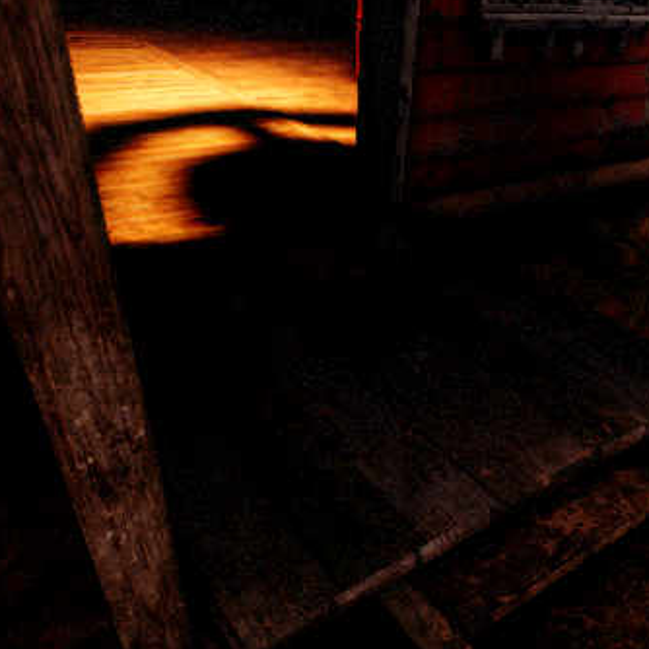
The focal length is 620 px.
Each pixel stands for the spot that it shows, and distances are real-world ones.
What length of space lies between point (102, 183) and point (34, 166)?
115 inches

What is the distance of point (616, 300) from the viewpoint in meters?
4.15

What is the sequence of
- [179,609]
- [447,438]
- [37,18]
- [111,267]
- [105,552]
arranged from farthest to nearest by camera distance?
[447,438] → [179,609] → [105,552] → [111,267] → [37,18]

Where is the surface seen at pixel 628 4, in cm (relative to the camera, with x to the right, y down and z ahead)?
(181, -182, 385)

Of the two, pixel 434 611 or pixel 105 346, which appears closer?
pixel 105 346

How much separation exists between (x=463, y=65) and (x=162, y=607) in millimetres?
3058

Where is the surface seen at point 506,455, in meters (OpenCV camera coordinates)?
(0.55, 0.40, 1.79)

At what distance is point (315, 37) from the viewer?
27.0 ft

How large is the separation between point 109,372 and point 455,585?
1104 millimetres

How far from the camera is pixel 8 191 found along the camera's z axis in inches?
31.1

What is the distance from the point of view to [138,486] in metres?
1.07

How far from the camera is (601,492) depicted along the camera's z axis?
73.7 inches

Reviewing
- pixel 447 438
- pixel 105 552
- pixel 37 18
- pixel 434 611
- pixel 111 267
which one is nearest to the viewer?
pixel 37 18

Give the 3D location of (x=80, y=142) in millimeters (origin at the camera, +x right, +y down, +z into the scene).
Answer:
(-275, -197, 810)

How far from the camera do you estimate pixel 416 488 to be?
1.67 meters

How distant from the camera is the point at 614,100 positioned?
417 centimetres

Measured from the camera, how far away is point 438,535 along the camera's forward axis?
1.53 m

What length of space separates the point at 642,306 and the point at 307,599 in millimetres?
3219

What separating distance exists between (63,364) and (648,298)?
4187mm

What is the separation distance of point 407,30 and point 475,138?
2.79 ft

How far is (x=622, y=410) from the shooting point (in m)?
2.01

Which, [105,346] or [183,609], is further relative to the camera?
[183,609]
